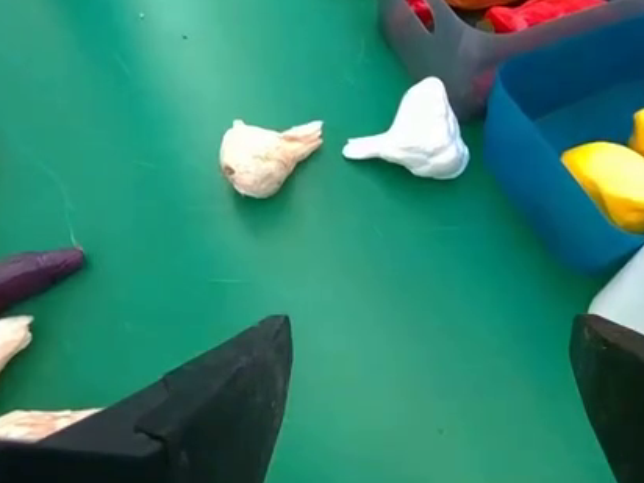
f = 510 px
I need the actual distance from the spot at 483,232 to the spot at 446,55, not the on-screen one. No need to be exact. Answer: 11 cm
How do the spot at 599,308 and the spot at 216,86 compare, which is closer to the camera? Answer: the spot at 599,308
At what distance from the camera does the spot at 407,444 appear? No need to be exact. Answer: 25 cm
